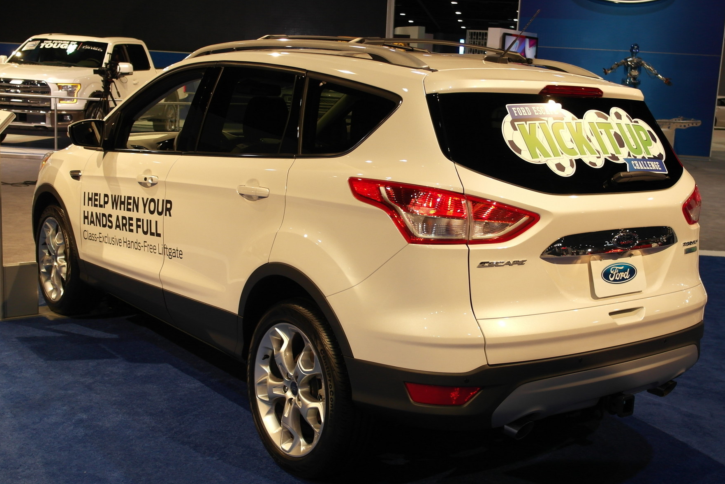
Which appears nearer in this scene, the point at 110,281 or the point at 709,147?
the point at 110,281

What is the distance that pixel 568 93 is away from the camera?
119 inches

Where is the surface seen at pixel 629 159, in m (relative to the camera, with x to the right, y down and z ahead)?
(1.02, -0.31, 3.03)

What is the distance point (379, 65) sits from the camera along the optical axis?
3.01 metres

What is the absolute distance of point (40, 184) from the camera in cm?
518

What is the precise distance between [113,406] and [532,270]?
221 cm

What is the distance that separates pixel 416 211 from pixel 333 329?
562mm

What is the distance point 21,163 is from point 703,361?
10894 millimetres

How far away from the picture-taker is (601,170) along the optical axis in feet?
9.57

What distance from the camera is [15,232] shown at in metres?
7.68

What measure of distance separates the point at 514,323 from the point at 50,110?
11051mm

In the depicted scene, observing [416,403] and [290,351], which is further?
[290,351]

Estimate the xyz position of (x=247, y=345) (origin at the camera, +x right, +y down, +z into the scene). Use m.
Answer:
(-0.49, 0.45, 3.48)

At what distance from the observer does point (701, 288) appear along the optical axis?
325cm

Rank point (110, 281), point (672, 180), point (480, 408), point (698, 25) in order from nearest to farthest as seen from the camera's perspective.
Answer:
point (480, 408) → point (672, 180) → point (110, 281) → point (698, 25)

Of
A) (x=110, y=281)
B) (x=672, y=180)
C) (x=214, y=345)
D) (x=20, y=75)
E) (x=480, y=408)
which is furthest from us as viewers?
(x=20, y=75)

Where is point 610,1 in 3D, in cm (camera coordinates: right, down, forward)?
(548, -531, 1743)

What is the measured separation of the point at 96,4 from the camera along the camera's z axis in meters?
18.9

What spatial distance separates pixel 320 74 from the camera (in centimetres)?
321

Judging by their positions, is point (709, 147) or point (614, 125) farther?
point (709, 147)

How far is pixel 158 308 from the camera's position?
13.4ft

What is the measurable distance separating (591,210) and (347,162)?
88 centimetres

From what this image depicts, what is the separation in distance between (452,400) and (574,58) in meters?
16.3
